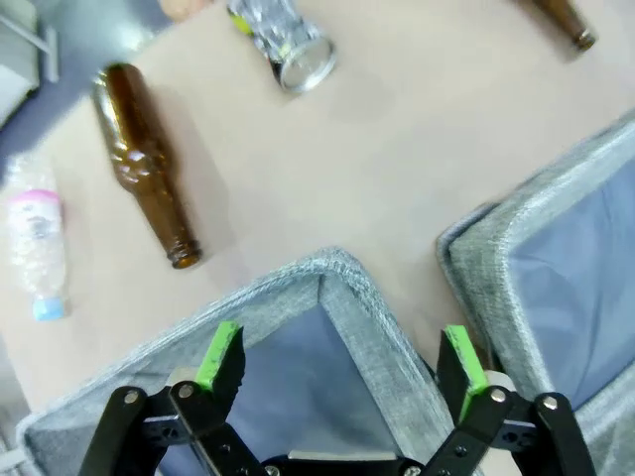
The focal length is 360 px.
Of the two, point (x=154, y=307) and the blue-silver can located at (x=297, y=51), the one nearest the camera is the blue-silver can located at (x=297, y=51).
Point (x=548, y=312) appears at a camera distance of 23.6 cm.
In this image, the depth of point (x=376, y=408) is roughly 25.2 cm.
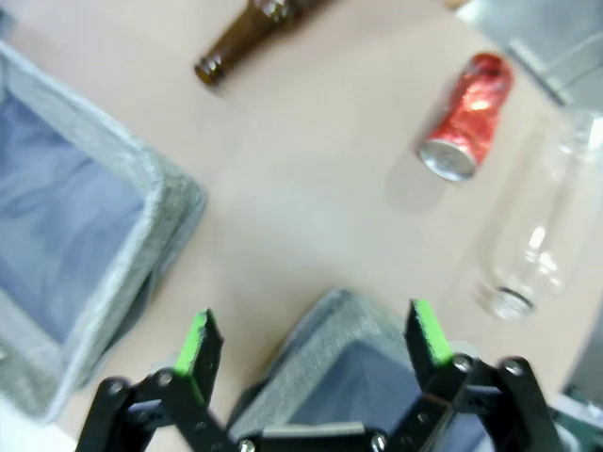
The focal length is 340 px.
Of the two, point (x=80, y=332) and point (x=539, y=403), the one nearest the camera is point (x=539, y=403).
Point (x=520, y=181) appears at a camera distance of 30.1 cm.
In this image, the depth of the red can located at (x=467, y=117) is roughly 24.6 cm.
